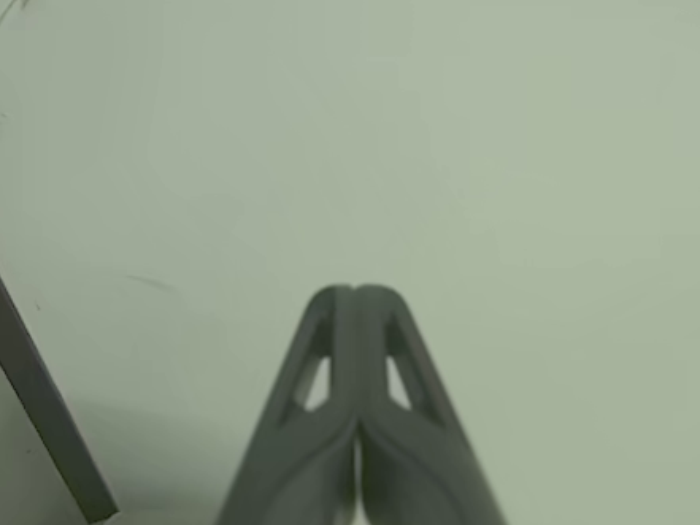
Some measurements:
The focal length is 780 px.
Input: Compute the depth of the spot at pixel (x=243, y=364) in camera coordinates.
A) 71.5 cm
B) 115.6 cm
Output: A
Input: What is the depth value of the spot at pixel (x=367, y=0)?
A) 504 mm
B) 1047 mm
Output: A
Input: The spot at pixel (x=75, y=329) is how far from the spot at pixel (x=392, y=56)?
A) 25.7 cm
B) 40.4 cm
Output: B
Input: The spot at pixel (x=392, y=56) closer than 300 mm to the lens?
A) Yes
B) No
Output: B
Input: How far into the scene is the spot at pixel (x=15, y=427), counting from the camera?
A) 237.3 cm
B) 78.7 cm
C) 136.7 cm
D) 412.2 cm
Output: B
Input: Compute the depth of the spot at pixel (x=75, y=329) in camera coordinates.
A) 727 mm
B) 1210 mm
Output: A
